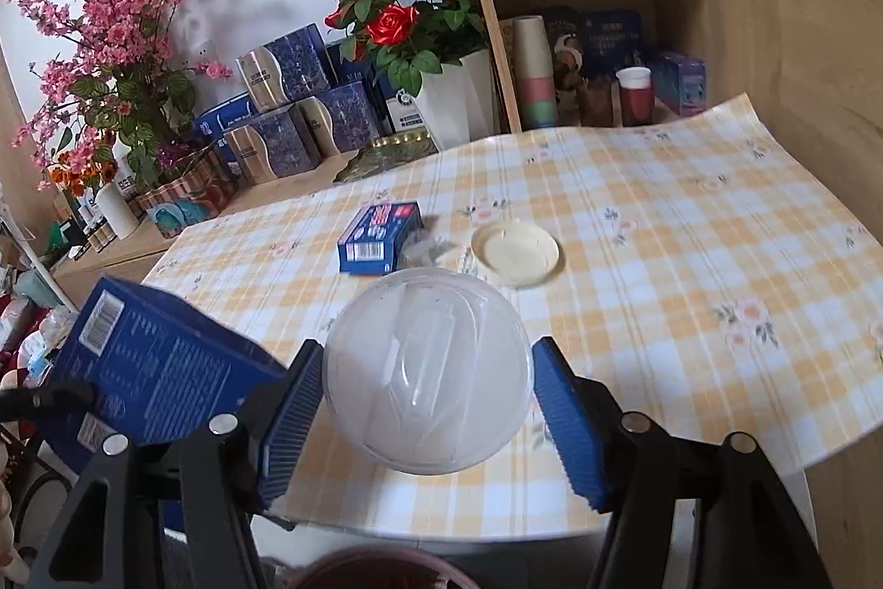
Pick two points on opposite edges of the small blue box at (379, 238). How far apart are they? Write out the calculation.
Physical span ~ 9.1 cm
Endpoints: (338, 240), (413, 237)
Apparent span = sqrt((413 - 338)**2 + (240 - 237)**2) = 75 px
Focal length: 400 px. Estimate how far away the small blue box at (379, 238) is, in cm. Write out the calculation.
Distance from the camera = focal length * physical span / apparent span = 400 * 9.1 / 75 = 48.5 cm
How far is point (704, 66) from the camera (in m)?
0.57
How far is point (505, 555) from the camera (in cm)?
53.8
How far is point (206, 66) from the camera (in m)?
0.88
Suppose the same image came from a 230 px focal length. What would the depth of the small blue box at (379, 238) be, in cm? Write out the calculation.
Distance from the camera = focal length * physical span / apparent span = 230 * 9.1 / 75 = 27.9 cm
